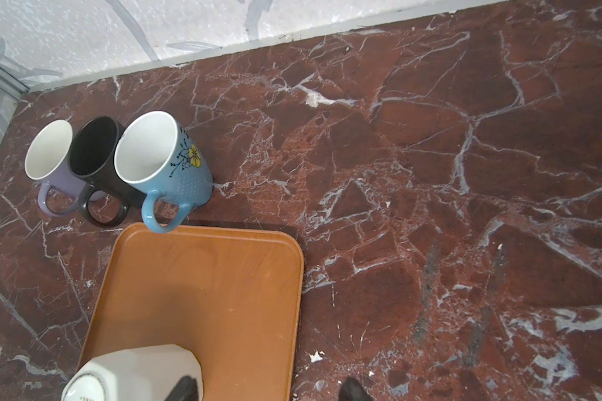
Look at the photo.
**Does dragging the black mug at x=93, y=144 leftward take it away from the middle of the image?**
yes

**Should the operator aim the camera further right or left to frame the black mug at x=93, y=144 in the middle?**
left

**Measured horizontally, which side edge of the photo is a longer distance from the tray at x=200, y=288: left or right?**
right

